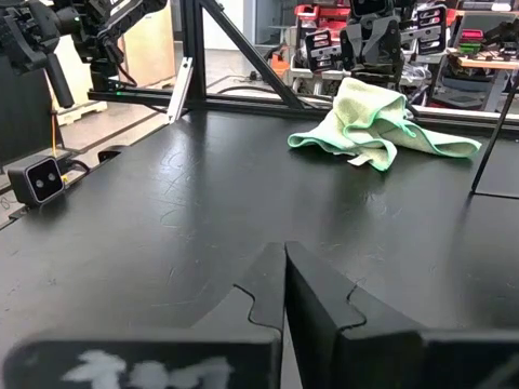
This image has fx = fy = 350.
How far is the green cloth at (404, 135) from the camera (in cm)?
53.3
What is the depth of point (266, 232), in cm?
36.0
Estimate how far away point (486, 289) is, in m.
0.291
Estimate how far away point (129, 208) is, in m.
0.400
